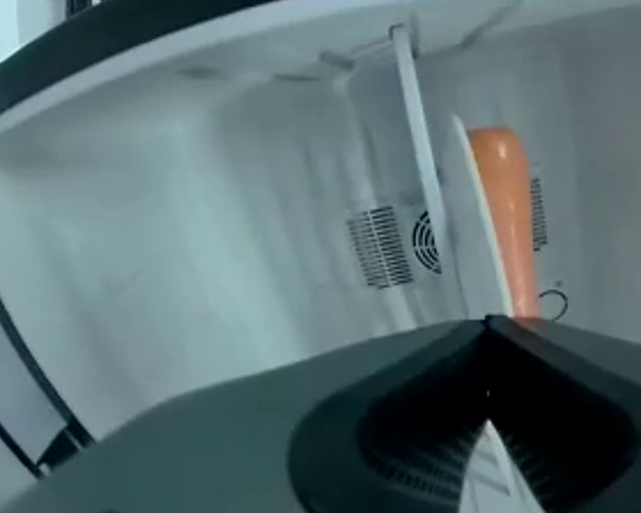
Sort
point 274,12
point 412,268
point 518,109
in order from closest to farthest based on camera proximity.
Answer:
1. point 274,12
2. point 518,109
3. point 412,268

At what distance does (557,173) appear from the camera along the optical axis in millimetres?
254

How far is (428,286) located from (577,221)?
16.3cm

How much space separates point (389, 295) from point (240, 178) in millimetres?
182

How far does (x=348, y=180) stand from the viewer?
31.1cm

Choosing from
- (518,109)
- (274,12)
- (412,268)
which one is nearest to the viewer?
(274,12)

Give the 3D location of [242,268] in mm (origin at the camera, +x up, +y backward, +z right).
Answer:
(-12, -387, -79)

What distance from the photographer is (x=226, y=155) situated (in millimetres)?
334

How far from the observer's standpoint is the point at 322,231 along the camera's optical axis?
0.343 m

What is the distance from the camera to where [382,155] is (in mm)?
290

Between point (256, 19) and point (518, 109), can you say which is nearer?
point (256, 19)

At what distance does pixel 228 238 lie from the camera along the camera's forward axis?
0.374m

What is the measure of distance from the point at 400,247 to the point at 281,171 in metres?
0.130

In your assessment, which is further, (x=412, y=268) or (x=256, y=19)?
(x=412, y=268)

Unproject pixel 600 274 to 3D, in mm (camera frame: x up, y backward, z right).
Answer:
(-34, -262, 255)

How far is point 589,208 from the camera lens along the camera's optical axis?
9.71 inches

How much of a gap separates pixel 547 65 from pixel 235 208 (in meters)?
0.318

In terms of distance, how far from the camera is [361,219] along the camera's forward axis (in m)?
0.326

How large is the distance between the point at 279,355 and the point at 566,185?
36.1cm

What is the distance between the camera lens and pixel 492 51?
0.218m

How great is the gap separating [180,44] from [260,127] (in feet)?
0.693

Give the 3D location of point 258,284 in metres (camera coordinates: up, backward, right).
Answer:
(-0.029, -0.393, -0.064)
